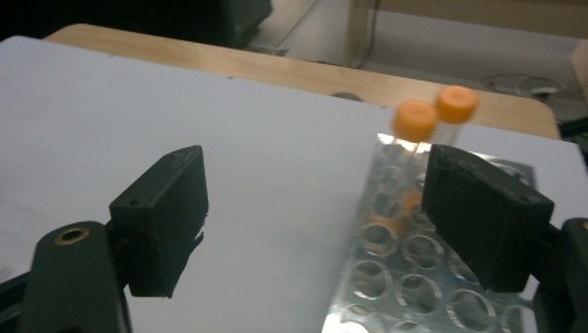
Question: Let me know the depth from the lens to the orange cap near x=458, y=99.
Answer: 15.7 cm

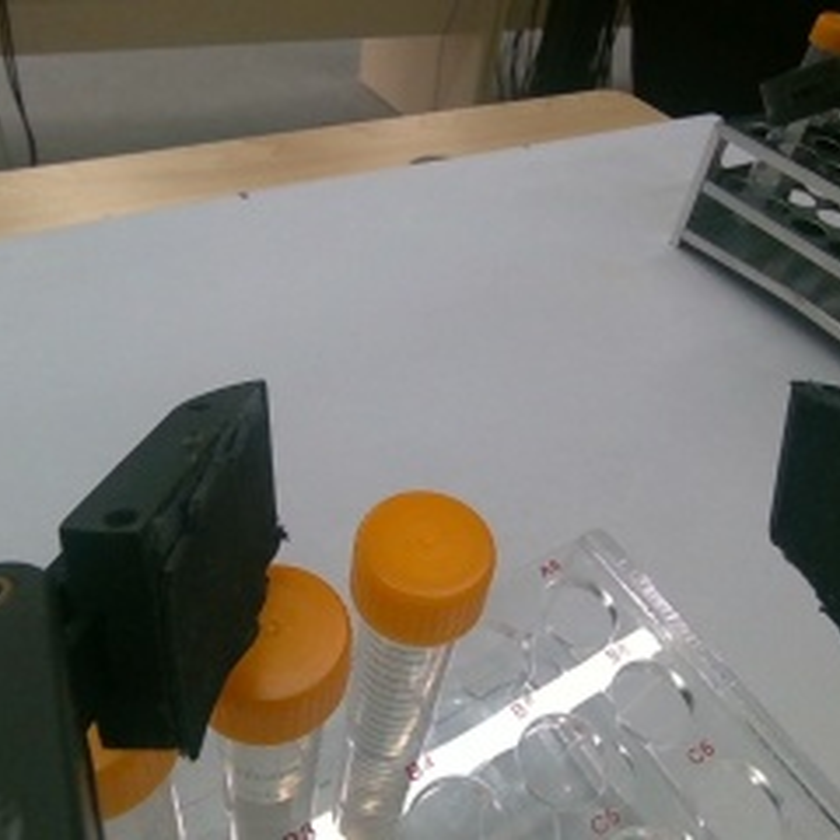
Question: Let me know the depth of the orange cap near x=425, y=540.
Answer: 11.1 cm

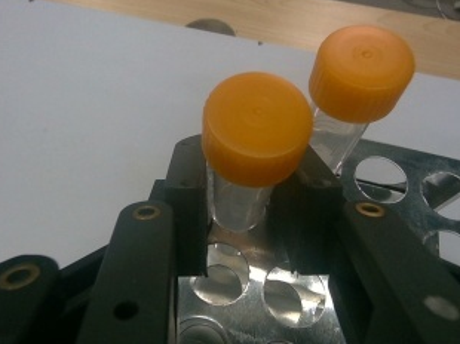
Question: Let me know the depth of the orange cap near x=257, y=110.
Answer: 5.9 cm

